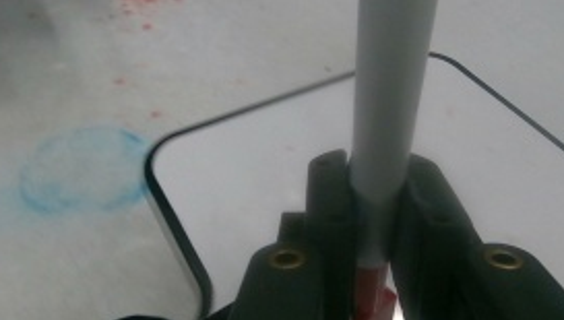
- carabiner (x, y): Not in the image
- the grey marker camera depth: 0.072 metres
